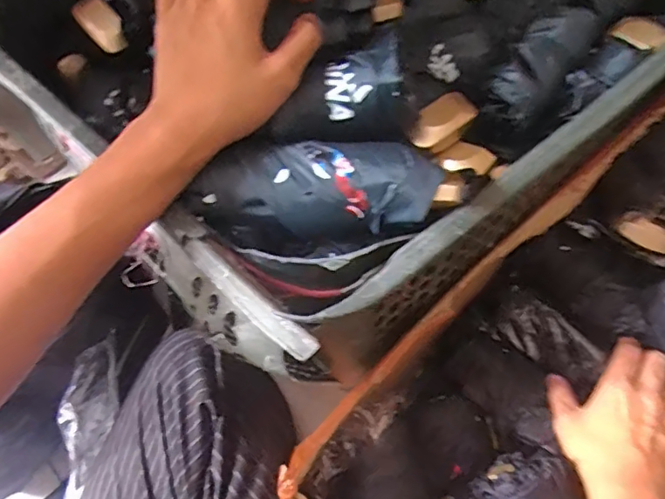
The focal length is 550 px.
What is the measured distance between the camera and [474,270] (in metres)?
0.464

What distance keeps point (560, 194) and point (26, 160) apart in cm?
63.3

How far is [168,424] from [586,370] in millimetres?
365

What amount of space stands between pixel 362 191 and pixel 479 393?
0.269m

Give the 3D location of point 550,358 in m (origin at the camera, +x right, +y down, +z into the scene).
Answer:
(0.199, 0.100, 0.502)

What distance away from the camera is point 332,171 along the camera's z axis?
0.313 meters

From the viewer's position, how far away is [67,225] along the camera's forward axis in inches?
11.18

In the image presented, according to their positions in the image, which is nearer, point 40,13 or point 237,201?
point 237,201

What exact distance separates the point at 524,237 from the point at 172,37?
32.4 centimetres

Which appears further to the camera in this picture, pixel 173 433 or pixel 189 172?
pixel 173 433

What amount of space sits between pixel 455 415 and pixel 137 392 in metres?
0.285

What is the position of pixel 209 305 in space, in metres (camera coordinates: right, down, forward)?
(-0.078, 0.035, 0.345)

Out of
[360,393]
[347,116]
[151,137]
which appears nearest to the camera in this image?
[151,137]

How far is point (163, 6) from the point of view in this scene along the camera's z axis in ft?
1.067

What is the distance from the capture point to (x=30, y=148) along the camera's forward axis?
688mm

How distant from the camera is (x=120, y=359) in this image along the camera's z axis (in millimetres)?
638

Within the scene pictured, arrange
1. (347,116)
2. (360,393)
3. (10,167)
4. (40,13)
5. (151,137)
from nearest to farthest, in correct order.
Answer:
(151,137) → (347,116) → (360,393) → (40,13) → (10,167)

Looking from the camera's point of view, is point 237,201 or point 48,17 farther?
point 48,17

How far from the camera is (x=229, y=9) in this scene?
0.297 meters

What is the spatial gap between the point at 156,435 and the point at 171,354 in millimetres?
70

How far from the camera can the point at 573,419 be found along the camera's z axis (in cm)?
42.8

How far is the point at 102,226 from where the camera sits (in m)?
0.291

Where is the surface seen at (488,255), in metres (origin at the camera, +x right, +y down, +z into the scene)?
(0.132, 0.005, 0.464)
